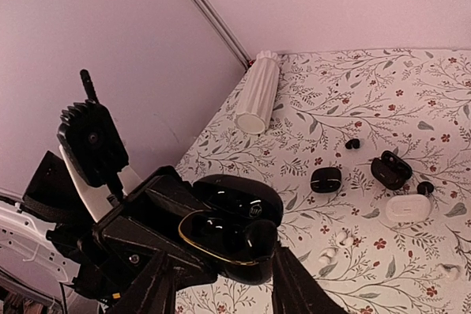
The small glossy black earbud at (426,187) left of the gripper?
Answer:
no
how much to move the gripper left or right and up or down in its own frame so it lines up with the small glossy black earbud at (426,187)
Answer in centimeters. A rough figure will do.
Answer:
30 centimeters right; 13 centimeters down
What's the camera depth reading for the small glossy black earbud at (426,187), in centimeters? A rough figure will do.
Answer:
30 centimeters
